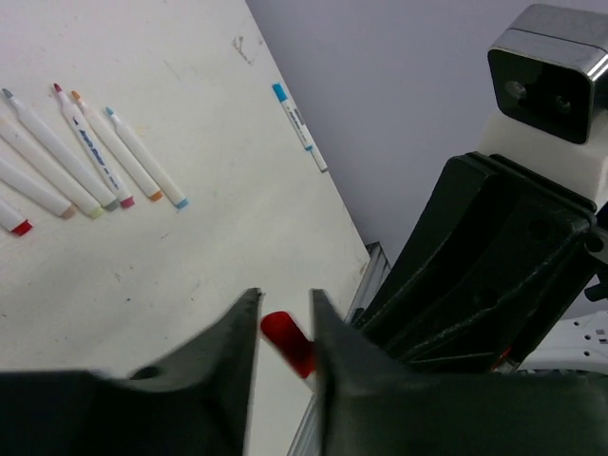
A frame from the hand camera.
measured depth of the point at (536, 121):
15.5 cm
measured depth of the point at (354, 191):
74.7 cm
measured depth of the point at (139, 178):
33.9 cm
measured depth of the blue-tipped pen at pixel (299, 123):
63.6 cm
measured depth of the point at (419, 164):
68.1 cm
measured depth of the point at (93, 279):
28.6 cm
